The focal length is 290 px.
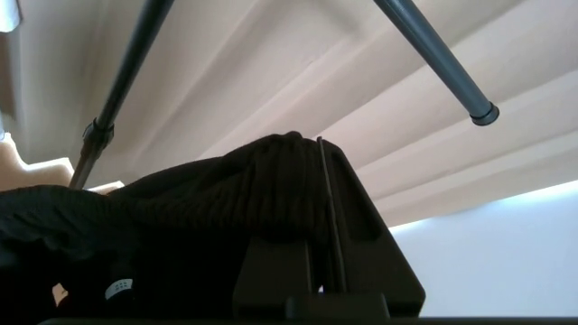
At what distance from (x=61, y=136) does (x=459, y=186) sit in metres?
1.19

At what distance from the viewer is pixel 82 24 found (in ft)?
1.80

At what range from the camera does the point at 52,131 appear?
844 millimetres

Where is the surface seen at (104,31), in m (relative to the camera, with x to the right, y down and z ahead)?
(-0.362, -0.264, 0.571)

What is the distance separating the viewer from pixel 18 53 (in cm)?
56.4

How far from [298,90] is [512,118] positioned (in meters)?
0.45

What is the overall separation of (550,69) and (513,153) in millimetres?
246

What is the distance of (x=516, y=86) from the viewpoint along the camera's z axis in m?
0.54

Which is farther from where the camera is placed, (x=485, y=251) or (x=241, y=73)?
(x=485, y=251)

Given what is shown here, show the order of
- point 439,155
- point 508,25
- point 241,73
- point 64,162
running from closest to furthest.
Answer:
point 508,25
point 241,73
point 439,155
point 64,162

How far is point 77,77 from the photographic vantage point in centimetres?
67.1

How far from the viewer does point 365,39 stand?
1.632 ft

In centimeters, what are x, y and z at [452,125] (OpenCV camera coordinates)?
(36.3, -8.6, 64.2)

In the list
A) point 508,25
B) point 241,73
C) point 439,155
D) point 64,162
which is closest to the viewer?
point 508,25

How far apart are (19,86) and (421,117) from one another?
892 mm

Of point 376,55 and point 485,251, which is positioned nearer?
point 376,55

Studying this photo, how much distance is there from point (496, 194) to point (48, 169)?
4.727 ft

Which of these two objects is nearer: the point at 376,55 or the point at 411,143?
the point at 376,55

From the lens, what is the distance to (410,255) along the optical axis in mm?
1022

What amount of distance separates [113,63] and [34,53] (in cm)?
13.7

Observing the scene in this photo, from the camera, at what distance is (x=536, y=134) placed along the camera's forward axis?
63.0 centimetres

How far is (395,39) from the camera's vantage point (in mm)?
489

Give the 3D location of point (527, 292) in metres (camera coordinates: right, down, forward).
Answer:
(0.612, 0.324, 0.740)
